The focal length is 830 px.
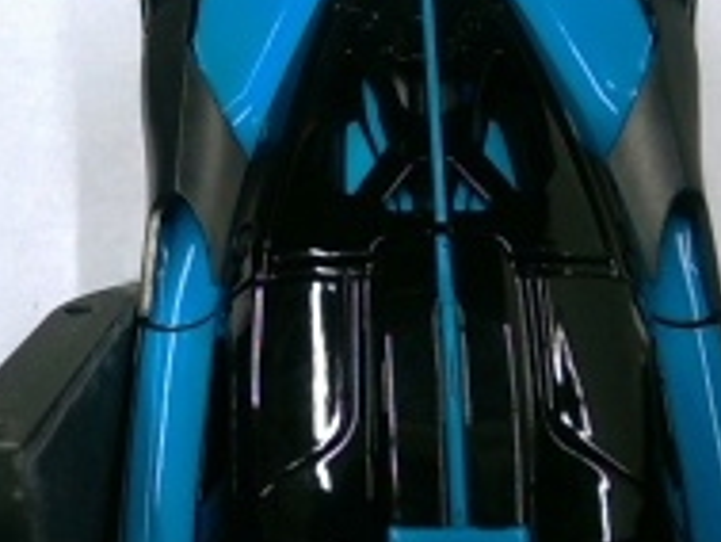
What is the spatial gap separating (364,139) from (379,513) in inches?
1.48

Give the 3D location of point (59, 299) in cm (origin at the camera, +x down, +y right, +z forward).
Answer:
(0.4, -4.2, 11.5)

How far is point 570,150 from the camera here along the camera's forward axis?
0.280 feet

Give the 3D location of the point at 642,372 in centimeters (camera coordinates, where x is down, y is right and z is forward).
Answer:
(1.0, 2.7, 8.0)

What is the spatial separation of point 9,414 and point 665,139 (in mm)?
65

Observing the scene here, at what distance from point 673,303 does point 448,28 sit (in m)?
0.036

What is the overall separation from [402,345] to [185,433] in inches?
0.86

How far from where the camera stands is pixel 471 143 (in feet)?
0.284

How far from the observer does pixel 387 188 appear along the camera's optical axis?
0.280 ft

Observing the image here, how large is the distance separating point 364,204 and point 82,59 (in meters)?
0.070

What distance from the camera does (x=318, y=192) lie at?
86 millimetres

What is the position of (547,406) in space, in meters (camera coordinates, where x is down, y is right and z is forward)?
(0.013, 0.018, 0.079)

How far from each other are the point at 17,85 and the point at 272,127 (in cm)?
6.6

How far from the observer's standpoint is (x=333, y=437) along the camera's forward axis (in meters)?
0.078

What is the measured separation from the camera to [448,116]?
0.087 meters

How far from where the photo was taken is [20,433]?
0.206 feet

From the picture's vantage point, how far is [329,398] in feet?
0.258

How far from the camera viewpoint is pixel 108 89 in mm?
129
